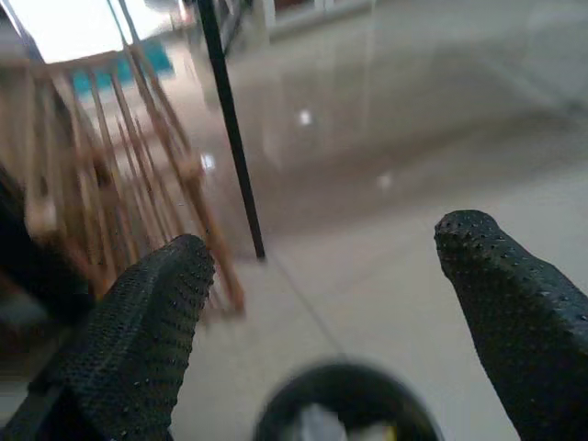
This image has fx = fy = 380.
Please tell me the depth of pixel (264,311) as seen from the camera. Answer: Estimated at 826 mm.
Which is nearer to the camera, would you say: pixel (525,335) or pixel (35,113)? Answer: Pixel (525,335), by the look of it.
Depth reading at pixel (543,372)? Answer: 62 mm, roughly.
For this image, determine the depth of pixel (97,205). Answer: 490 mm.
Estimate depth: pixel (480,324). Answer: About 75 mm.
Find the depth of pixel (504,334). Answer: 69 mm.
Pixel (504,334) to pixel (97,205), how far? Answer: Roughly 520 mm.
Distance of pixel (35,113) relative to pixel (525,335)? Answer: Somewhere around 762 mm.
